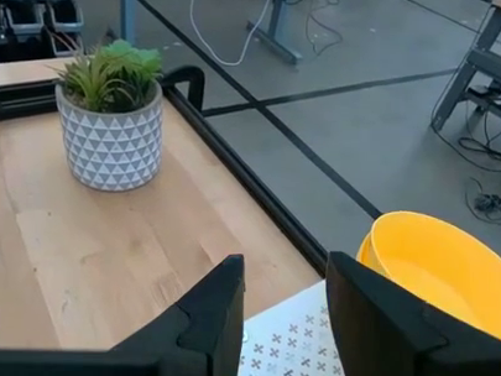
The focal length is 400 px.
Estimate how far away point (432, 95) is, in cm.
301.5
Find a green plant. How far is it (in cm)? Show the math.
Location: (110, 76)
Opposite edges: (59, 76), (157, 76)
Size in pixels = 157 - 59 = 98 px
Actual size: about 11.7 cm
Distance = focal length * actual size / size in pixels = 400 * 11.7 / 98 = 47.8 cm
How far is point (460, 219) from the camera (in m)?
2.003
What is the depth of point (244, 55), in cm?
298.9
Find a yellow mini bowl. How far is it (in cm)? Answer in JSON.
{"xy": [418, 249], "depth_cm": 33.0}
